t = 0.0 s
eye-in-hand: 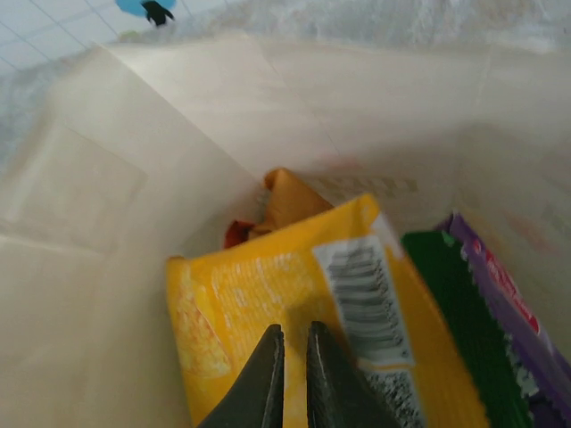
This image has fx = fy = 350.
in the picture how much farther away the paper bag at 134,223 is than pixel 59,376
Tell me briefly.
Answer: Roughly 3.2 centimeters.
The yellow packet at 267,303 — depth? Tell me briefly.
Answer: Approximately 12.3 centimeters.
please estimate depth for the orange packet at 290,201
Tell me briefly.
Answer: About 19.8 centimeters.
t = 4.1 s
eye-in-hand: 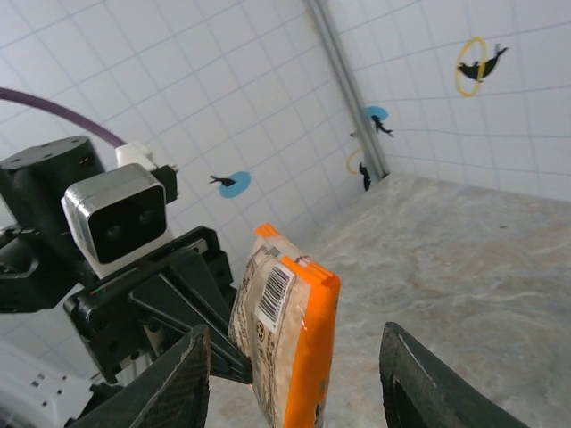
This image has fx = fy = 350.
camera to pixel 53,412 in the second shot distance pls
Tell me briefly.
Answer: It's about 41.8 centimeters away.
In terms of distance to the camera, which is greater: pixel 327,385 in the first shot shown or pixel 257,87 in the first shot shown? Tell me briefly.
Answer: It's pixel 257,87 in the first shot shown.
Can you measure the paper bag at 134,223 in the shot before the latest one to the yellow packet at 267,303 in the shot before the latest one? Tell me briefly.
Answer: The distance is about 7.3 centimeters.
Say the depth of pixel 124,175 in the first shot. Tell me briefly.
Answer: Maybe 14.1 centimeters.
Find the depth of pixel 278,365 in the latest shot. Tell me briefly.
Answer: Somewhere near 12.8 centimeters.
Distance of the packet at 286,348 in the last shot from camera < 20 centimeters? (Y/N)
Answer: Y.
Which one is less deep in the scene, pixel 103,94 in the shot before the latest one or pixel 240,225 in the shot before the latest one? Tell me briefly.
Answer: Pixel 103,94 in the shot before the latest one.
